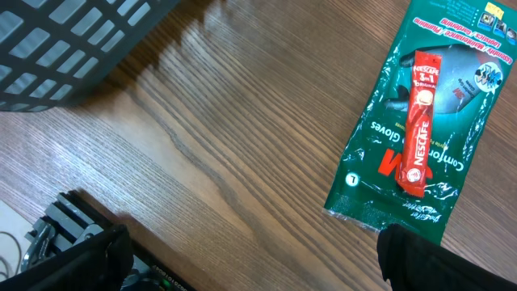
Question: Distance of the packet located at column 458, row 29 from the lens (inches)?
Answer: 11.3 inches

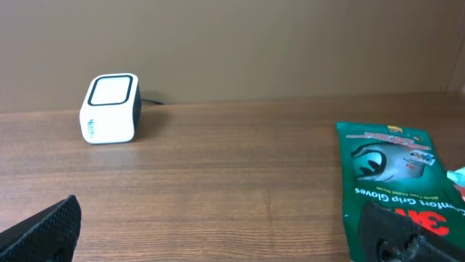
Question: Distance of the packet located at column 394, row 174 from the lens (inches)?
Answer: 14.5 inches

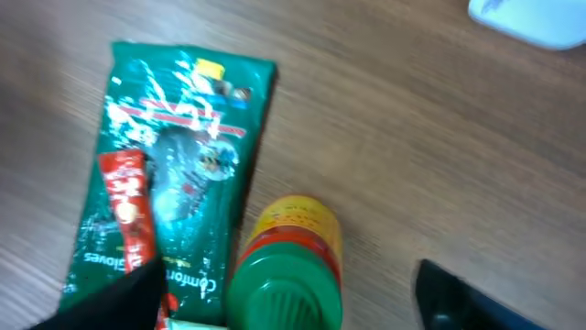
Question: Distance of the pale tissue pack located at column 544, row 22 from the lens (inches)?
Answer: 8.4 inches

